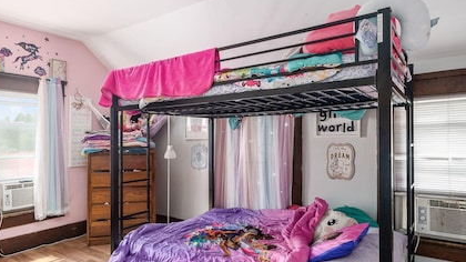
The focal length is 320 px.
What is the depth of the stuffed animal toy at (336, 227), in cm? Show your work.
Edges: (313, 242), (352, 217)
Real size ≈ 35.7 cm
Size in pixels = √((352 - 313)² + (242 - 217)²) = 46 px
Depth = focal length · real size / size in pixels = 320 · 35.7 / 46 = 248.3 cm
